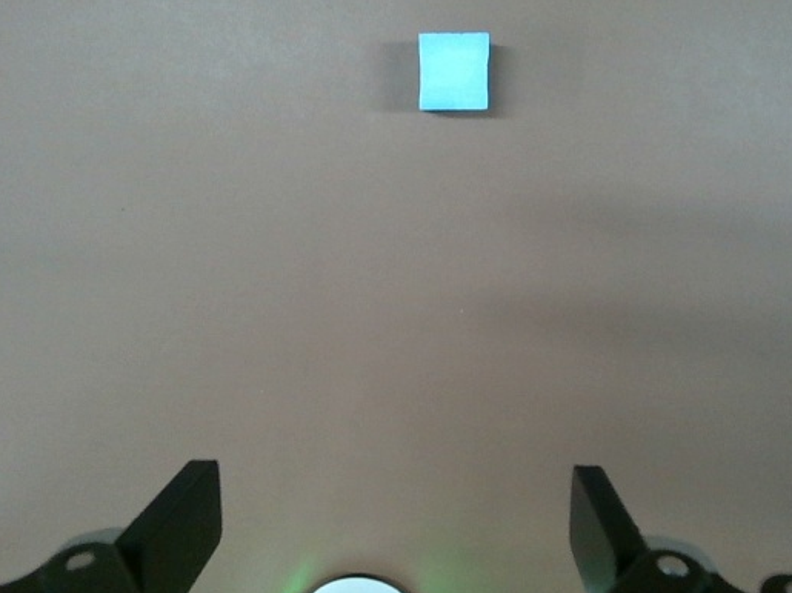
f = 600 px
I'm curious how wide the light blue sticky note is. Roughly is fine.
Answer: 2 inches
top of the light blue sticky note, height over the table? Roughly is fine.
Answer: 2 inches
